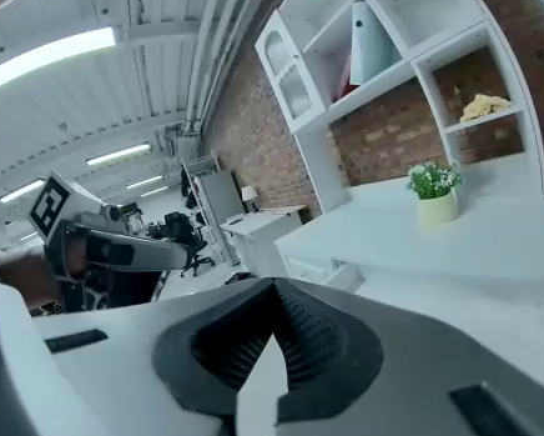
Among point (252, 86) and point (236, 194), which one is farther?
point (236, 194)

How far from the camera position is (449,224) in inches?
16.72

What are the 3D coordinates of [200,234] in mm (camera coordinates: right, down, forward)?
(-1549, 374, 3976)

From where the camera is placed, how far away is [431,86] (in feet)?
1.376

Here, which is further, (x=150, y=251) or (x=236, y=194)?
(x=236, y=194)

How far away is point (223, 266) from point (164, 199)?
276.8 centimetres

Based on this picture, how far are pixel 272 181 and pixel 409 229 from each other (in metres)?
1.681

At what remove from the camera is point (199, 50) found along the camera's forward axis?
1.330 metres

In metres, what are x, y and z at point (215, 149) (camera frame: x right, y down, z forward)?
(-1.087, -1.279, 3.320)

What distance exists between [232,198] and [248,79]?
178.0 cm

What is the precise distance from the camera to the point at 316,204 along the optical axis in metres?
1.635

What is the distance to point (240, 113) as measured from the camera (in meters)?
2.049

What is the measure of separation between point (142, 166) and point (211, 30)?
12.257 ft

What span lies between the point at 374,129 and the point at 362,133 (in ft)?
0.284

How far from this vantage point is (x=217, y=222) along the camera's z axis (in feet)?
9.282

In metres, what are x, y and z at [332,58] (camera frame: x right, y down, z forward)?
(0.331, -0.853, 0.768)

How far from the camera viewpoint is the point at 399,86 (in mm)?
663

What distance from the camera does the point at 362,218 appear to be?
792 millimetres

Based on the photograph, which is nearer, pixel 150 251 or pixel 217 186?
pixel 150 251

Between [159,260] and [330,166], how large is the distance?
3.674 ft

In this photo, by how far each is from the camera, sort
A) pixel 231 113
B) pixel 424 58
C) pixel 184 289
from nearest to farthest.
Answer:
pixel 424 58
pixel 231 113
pixel 184 289

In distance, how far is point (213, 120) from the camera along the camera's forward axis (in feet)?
9.321

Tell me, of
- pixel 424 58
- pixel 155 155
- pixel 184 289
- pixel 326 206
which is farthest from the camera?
pixel 155 155
